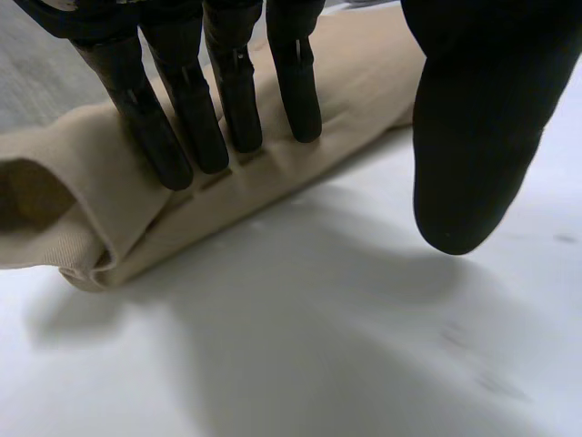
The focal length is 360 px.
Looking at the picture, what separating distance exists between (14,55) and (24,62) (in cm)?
1.3

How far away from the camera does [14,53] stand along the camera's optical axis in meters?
0.523

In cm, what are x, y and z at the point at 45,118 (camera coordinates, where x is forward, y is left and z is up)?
(56.5, 39.5, 16.4)

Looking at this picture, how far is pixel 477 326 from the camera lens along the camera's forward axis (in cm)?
14.2

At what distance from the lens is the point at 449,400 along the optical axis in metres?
0.125

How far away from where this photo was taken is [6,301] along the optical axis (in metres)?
0.203

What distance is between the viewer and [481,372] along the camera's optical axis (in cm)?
12.9

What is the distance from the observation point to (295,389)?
138mm

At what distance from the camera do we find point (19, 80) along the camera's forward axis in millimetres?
534

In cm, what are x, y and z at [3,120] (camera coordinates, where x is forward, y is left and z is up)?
(53.2, 43.4, 15.2)

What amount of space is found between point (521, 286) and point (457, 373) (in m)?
0.049

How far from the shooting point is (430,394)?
0.419ft

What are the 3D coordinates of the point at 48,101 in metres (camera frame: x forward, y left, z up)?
(0.563, 0.387, 0.191)

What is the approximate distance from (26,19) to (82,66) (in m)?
0.086

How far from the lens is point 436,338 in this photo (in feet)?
0.465
